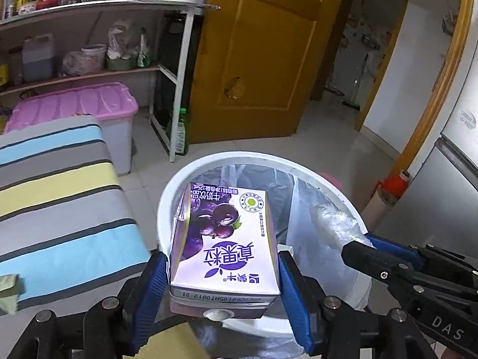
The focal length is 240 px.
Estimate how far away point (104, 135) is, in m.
0.776
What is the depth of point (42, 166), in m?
0.235
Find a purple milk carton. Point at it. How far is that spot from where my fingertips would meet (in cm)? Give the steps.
Where the fingertips would meet: pixel (221, 255), depth ≈ 13.1 cm
Purple milk carton: pixel (224, 270), depth ≈ 10.4 cm
Forward = object depth - fingertip depth = 10.4 - 13.1 = -2.7 cm
Right of the fingertips ≈ 0.1 cm
Down from the fingertips ≈ 0.0 cm
Distance = √(forward² + right² + down²) = √((-2.7)² + 0.1² + 0.0²) = 2.7 cm
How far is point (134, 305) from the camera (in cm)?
7.4
